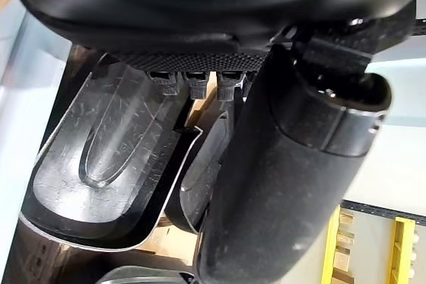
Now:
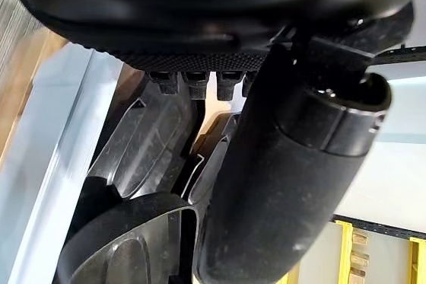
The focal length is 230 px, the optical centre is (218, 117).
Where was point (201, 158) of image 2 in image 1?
[200, 132]
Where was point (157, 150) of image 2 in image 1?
[145, 121]
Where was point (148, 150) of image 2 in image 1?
[133, 121]
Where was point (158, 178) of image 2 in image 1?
[147, 156]
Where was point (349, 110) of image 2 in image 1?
on the gripper
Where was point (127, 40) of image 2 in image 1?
on the gripper
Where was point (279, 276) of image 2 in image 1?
on the gripper
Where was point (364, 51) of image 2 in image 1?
on the gripper
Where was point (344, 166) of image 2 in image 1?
on the gripper
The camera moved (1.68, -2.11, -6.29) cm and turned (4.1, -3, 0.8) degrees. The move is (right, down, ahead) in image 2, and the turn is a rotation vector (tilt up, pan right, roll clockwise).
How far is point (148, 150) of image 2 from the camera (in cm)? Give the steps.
Same point in image 1: (133, 121)
Lens distortion: small
With the camera's turn undone = (133, 121) rotated by (-4.1, 3, -0.8) degrees = (146, 138)
Shift in y = 138 − 150 = -12 px
Pixels from centre = 138 − 117 = 21 px
Depth = (focal length × move down − pixels from centre × move ahead) ÷ shift = (230 × (-2.11) − 21 × (-6.29)) ÷ (-12) = (-485.3 − (-132.09)) ÷ (-12) = -353.21 ÷ (-12) = 29.4 cm
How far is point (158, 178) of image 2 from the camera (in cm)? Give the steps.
Same point in image 1: (147, 156)
Lens distortion: small
With the camera's turn undone = (147, 156) rotated by (-4.1, 3, -0.8) degrees = (160, 173)
Shift in y = 173 − 178 = -5 px, too small to triangulate
Depth by eye ≈ 32.0 cm
